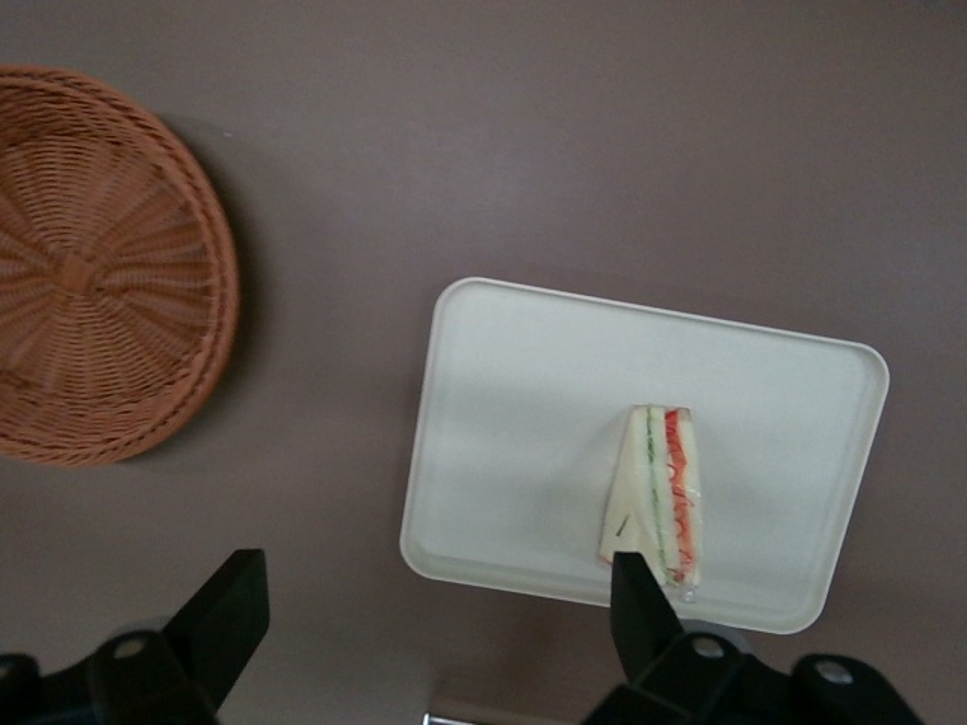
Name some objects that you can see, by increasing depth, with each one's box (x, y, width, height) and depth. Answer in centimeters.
1. wrapped sandwich: [600, 405, 103, 195]; 43.7 cm
2. brown wicker basket: [0, 65, 239, 400]; 46.9 cm
3. white rectangular tray: [400, 278, 488, 355]; 49.4 cm

